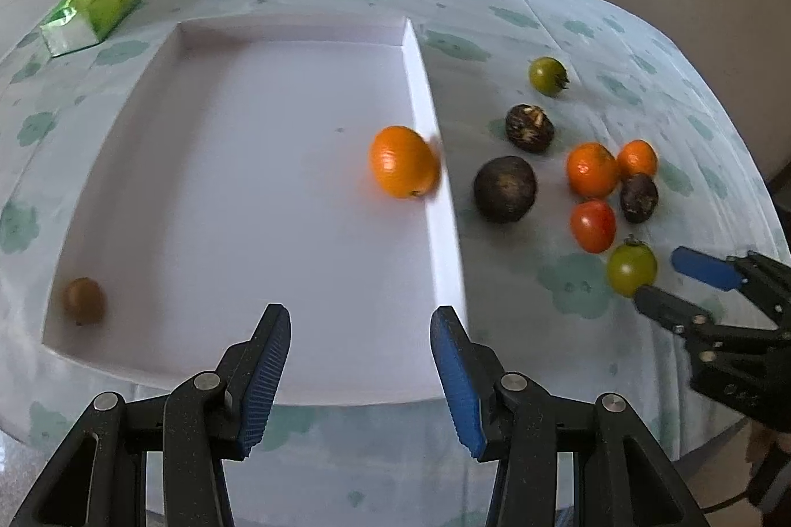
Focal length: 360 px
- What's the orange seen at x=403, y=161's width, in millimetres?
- 34 mm.
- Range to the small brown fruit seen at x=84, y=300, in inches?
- 5.6 in.
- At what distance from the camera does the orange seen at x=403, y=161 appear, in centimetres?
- 18.2 cm.
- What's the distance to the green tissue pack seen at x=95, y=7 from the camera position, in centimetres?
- 26.8 cm.
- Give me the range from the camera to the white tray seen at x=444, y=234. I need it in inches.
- 7.0 in.
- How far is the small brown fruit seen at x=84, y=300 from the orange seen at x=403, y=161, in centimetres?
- 18.6 cm.
